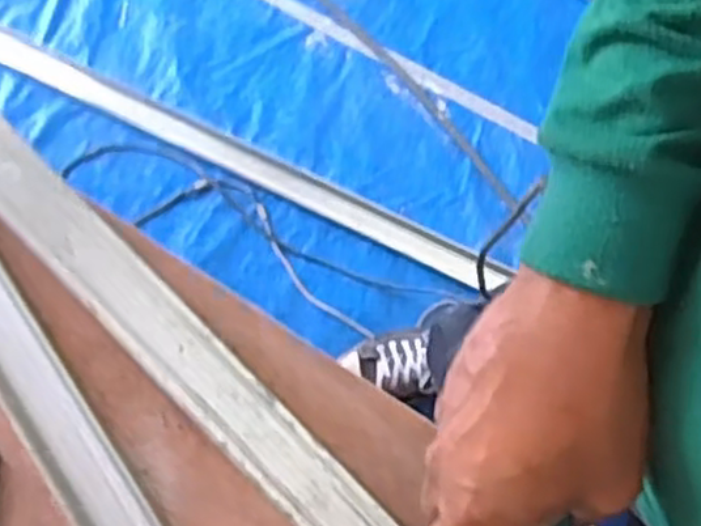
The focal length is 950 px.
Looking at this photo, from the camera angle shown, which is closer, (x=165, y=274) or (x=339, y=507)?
(x=339, y=507)

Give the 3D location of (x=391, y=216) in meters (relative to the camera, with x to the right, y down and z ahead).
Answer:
(0.064, -0.068, 1.415)

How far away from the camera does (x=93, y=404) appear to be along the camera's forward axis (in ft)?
2.19

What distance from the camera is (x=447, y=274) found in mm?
1383

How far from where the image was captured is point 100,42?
61.07 inches

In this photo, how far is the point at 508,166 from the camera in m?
1.42

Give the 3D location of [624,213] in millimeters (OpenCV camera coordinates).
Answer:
(99, -18, 335)

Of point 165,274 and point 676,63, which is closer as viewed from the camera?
point 676,63

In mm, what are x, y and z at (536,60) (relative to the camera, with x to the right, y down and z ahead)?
(287, -308, 1447)

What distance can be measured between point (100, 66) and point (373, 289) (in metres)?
0.56

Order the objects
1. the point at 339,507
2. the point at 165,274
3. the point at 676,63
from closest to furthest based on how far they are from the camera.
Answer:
the point at 676,63 < the point at 339,507 < the point at 165,274

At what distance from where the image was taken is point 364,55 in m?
1.50

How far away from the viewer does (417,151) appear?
1442 millimetres

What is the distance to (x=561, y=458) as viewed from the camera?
14.11 inches

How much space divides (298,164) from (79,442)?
83.9cm

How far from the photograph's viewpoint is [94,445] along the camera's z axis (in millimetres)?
659

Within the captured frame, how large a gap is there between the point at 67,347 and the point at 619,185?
464 millimetres

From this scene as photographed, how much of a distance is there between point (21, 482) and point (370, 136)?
903 millimetres

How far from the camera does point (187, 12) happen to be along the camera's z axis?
1.54 meters

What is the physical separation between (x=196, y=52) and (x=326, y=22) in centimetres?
20.6

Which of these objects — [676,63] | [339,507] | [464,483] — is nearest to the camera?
[676,63]

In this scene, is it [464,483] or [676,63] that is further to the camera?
[464,483]

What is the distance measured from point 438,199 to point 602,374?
1.08m
